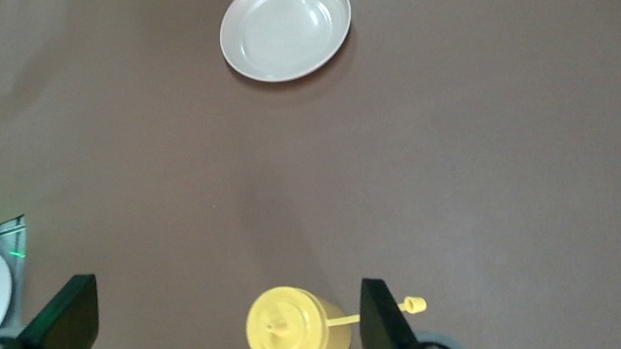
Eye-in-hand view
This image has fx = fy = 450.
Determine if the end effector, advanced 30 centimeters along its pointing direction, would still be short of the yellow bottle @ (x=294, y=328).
nope

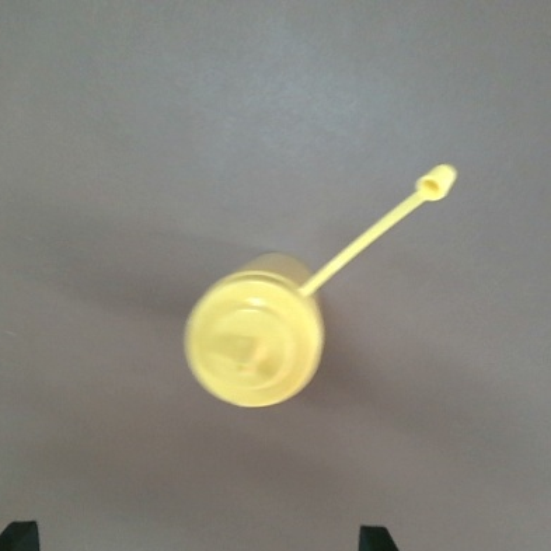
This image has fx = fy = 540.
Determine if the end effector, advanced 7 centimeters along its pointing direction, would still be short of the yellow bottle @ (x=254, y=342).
yep

